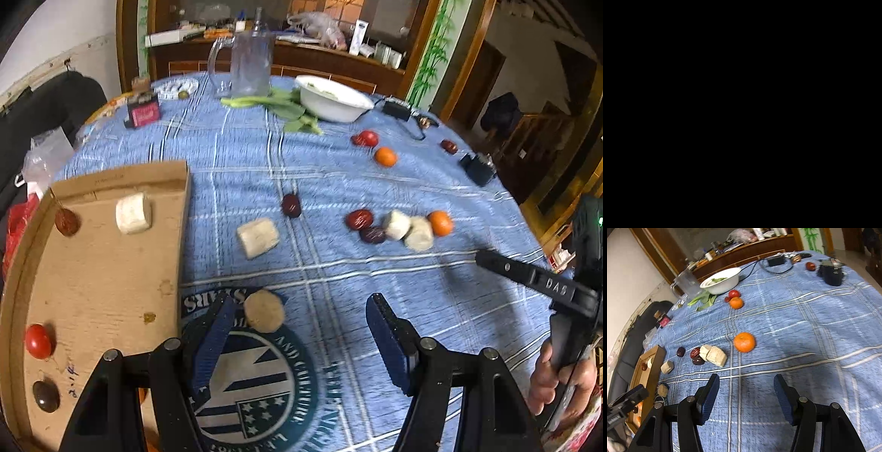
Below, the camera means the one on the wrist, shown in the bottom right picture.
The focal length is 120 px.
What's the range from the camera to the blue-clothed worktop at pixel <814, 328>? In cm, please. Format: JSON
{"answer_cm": 16.0}
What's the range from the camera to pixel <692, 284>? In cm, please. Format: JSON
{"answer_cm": 41.6}
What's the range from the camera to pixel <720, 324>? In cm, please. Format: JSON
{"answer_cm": 25.8}
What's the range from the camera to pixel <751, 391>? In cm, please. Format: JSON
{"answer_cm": 15.2}
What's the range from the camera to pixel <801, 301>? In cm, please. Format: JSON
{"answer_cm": 21.3}
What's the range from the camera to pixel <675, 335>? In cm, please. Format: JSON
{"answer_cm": 35.7}
